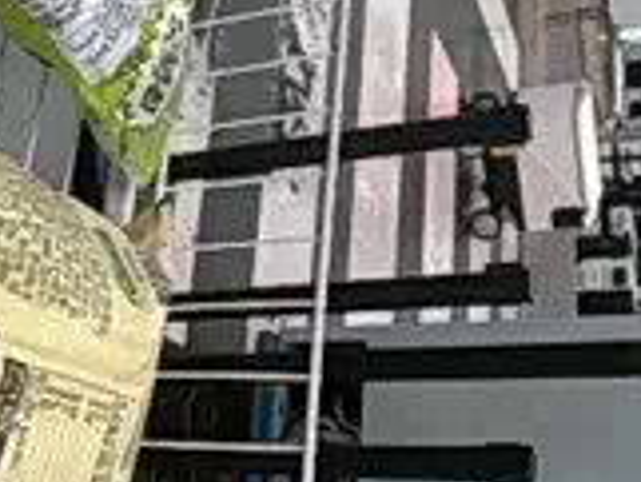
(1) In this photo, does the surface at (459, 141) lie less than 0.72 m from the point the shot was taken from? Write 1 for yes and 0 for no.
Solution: 0
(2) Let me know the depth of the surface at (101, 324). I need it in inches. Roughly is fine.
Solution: 9 in
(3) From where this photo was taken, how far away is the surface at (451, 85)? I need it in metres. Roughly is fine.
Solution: 4.77 m
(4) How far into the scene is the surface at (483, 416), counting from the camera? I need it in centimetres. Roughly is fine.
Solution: 201 cm
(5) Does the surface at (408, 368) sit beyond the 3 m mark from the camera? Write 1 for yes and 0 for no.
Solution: 0
